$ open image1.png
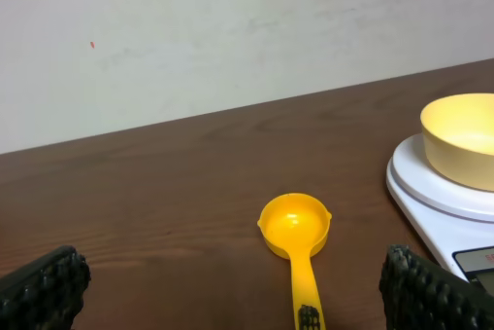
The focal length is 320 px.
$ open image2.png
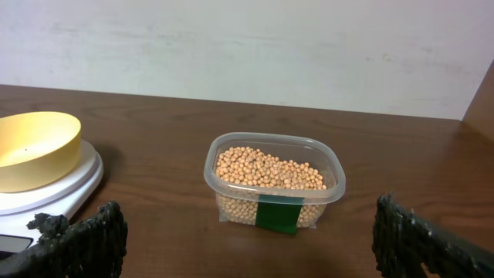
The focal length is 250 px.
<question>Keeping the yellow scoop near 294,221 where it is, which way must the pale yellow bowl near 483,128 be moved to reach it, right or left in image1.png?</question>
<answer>left</answer>
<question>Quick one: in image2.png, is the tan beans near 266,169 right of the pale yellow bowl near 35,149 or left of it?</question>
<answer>right</answer>
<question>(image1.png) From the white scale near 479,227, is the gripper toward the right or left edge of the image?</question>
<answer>left</answer>
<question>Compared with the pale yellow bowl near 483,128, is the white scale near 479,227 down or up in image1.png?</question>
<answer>down</answer>
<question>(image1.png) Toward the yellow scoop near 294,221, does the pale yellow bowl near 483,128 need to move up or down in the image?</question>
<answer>down</answer>
